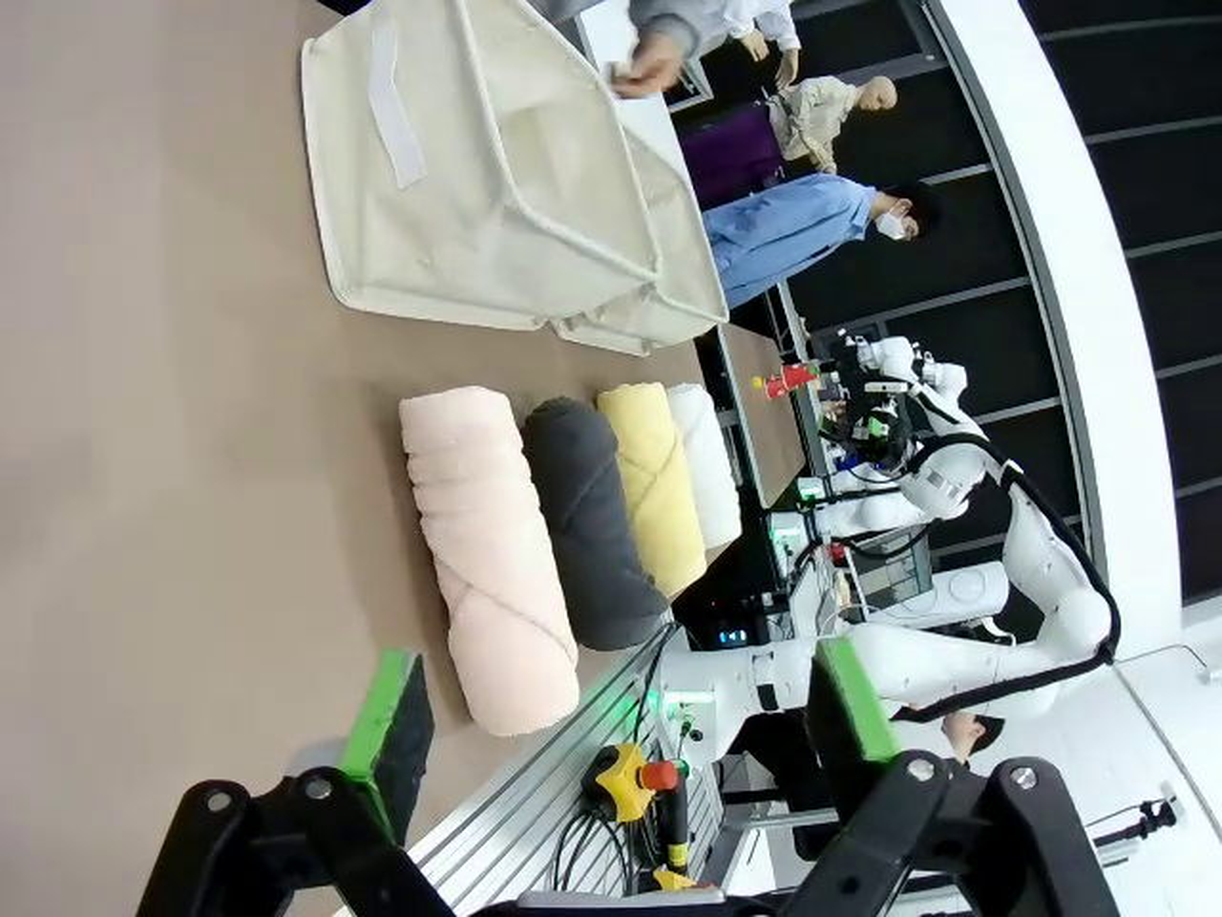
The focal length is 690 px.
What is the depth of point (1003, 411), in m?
3.79
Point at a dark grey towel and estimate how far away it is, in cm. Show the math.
Location: (613, 600)
Edges: (558, 400), (628, 644)
Size in the image = sqrt((628 - 558)^2 + (644 - 400)^2) = 254 px
True size: about 20.5 cm
Depth = focal length * true size / size in the image = 690 * 20.5 / 254 = 55.7 cm
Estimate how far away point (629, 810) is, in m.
0.78
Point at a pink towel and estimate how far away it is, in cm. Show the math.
Location: (478, 501)
Edges: (448, 391), (533, 731)
Size in the image = sqrt((533 - 448)^2 + (731 - 391)^2) = 350 px
True size: about 21.2 cm
Depth = focal length * true size / size in the image = 690 * 21.2 / 350 = 41.8 cm
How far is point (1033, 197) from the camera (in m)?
3.34
